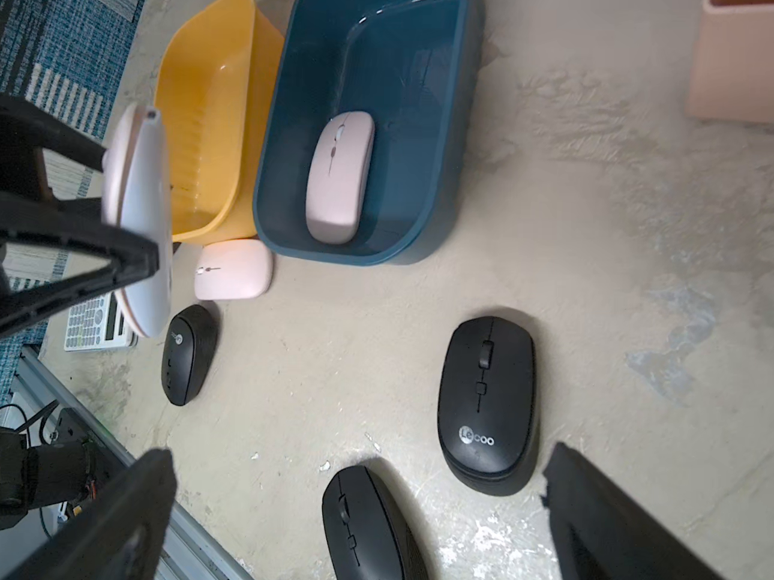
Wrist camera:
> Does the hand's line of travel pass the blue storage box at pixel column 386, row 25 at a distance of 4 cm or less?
No.
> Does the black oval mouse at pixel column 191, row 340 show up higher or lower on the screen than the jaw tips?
Higher.
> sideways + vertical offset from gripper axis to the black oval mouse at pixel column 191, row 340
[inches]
Left 6.7 in; down 6.7 in.
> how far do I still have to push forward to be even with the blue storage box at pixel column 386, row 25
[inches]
~14.4 in.
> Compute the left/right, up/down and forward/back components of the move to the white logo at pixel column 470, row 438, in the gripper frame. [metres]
Right 0.066 m; down 0.112 m; forward 0.107 m.
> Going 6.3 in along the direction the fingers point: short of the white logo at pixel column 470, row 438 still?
No.
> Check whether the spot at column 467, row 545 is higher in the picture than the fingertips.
No.
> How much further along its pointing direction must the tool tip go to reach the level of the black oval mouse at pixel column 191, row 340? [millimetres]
~264 mm.
